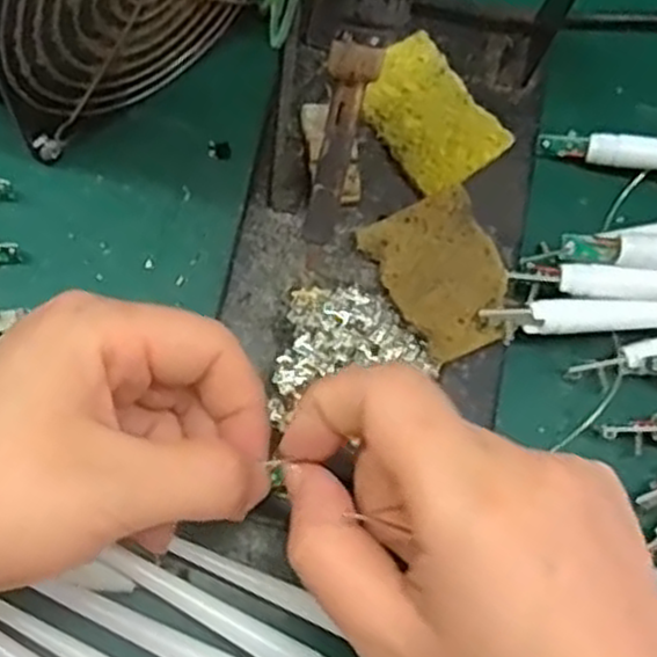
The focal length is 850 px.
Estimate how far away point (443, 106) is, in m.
0.31
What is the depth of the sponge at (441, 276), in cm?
29.5
